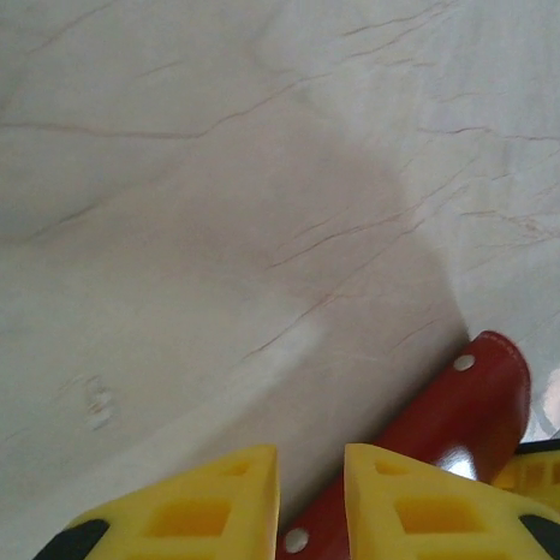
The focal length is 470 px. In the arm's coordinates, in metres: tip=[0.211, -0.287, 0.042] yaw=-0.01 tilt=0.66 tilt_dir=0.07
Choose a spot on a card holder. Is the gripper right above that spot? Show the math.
Card holder: pixel (459, 409)
Spot straight below the gripper: (243, 403)
Gap right in the picture ≈ 0.067 m
Gap up in the picture ≈ -0.024 m
Picture right, in the arm's axes = (cos(yaw), sin(yaw)) = (cos(-0.01), sin(-0.01)) = (1.000, -0.010)
Picture up, in the arm's axes = (-sin(yaw), cos(yaw)) = (0.010, 1.000)
Move = gap right × picture right + gap up × picture up = 0.067 × (1.000, -0.010) + (-0.024) × (0.010, 1.000) = (0.067, -0.025) m
New position = tip + move = (0.211, -0.287) + (0.067, -0.025) = (0.278, -0.312) m
Distance to move = √(0.067² + (-0.025)²) = 0.072 m
Lined up (within 0.02 m)? 0.072 ≥ 0.02, so no
